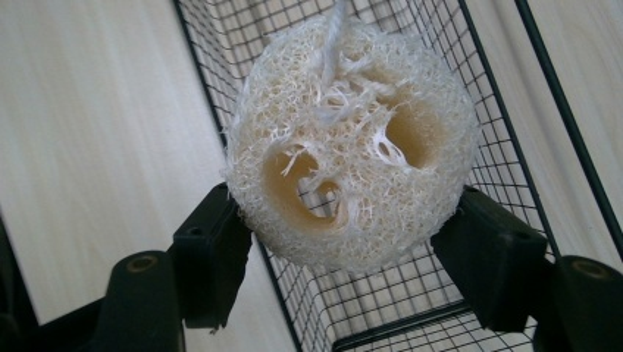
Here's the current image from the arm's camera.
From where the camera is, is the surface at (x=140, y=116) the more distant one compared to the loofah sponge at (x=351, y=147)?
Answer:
yep
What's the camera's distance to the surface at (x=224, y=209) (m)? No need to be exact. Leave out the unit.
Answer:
0.08
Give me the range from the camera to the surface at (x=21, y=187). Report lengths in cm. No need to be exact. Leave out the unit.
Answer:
28
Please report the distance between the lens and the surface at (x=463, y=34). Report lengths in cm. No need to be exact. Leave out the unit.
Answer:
23
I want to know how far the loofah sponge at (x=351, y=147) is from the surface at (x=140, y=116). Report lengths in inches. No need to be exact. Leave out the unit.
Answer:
10
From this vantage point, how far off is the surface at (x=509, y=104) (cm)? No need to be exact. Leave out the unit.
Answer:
24
